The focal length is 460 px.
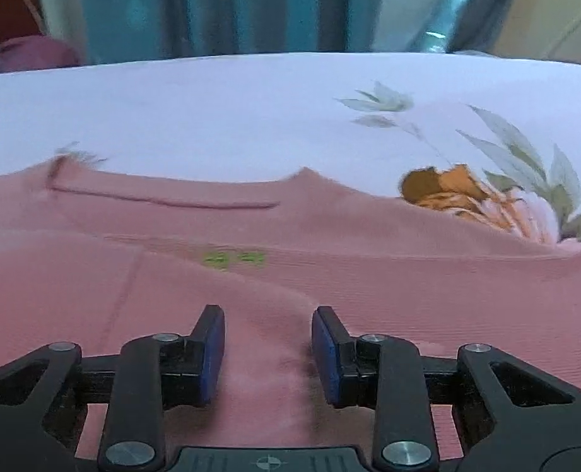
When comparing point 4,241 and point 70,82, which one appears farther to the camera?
point 70,82

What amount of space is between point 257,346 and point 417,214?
118 millimetres

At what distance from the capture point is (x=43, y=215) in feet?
0.836

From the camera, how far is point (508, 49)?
3.711 ft

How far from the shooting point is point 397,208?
0.258m

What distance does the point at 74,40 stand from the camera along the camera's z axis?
4.075 feet

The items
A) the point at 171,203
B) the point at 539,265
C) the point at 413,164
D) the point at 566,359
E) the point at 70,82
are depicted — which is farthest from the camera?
the point at 70,82

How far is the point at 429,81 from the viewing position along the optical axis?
1.209ft

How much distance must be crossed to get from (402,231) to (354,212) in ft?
0.094

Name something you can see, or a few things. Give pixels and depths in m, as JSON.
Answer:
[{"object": "bed sheet", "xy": [206, 103], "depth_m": 0.354}, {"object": "garment", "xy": [332, 273], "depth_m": 0.225}]

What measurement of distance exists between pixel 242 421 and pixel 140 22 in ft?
4.011

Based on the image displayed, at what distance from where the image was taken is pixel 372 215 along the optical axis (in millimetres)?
254

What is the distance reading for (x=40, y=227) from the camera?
0.807 ft

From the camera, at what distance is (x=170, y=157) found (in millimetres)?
302

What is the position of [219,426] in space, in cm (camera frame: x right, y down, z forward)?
(-2.5, 7.0, 16.1)

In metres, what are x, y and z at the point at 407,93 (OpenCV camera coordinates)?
(0.094, -0.111, 0.353)

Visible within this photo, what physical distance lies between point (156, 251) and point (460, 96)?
0.265 metres

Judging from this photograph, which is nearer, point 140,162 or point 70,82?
point 140,162
